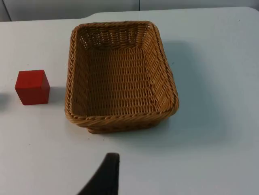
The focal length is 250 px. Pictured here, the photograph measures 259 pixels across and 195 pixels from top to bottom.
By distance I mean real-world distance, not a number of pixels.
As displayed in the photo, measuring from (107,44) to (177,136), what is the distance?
0.302m

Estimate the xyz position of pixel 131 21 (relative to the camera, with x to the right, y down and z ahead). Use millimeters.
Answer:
(6, -199, 596)

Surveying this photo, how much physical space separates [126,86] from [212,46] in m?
0.263

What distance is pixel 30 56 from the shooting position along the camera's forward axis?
0.614 meters

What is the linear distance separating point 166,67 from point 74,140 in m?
0.228

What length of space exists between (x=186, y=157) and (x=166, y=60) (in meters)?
0.197

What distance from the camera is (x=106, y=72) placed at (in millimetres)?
571

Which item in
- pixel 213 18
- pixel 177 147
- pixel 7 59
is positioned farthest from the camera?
pixel 213 18

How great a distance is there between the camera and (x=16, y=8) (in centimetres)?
75.3

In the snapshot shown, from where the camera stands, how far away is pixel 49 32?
0.681 meters

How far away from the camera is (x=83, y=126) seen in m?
0.409

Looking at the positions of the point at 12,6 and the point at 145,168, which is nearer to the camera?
the point at 145,168

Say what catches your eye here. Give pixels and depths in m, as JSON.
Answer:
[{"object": "red cube", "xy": [32, 86], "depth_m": 0.472}]

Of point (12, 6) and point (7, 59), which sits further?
point (12, 6)

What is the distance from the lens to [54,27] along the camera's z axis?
2.283 ft

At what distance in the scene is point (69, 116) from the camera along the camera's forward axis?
40.7 cm

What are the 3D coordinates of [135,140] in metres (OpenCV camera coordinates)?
(0.012, 0.067, 0.454)

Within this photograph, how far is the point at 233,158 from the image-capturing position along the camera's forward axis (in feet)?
1.412
